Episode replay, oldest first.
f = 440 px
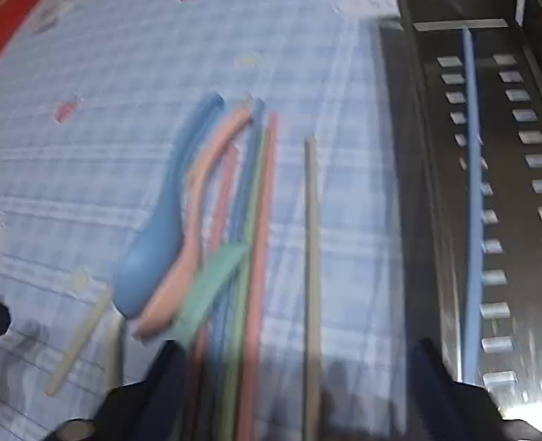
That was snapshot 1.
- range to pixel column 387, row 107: 25 centimeters
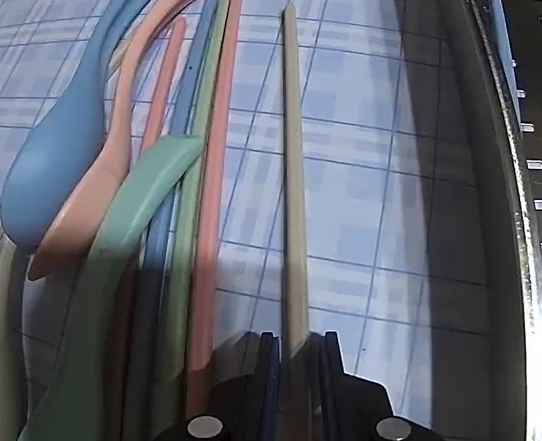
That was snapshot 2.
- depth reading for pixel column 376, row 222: 14 centimeters
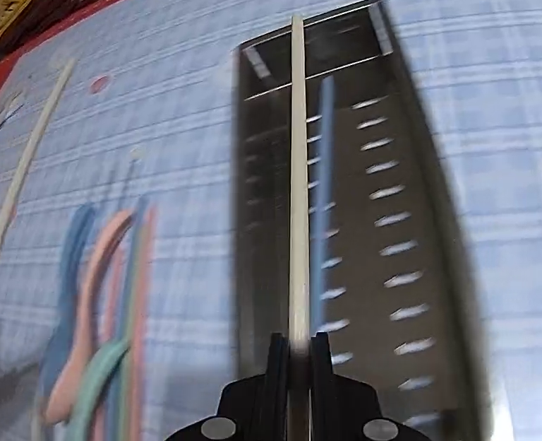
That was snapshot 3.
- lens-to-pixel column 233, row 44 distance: 34 centimeters
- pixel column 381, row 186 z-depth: 22 centimeters
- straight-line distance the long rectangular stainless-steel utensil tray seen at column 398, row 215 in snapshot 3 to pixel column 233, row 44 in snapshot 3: 22 centimeters
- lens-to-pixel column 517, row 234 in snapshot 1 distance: 19 centimeters
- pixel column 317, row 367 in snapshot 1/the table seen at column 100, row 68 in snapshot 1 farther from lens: the table seen at column 100, row 68 in snapshot 1
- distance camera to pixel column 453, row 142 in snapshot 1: 22 centimeters
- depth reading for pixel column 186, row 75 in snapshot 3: 35 centimeters
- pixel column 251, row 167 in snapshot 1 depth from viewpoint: 25 centimeters
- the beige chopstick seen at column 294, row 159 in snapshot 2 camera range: 15 centimeters
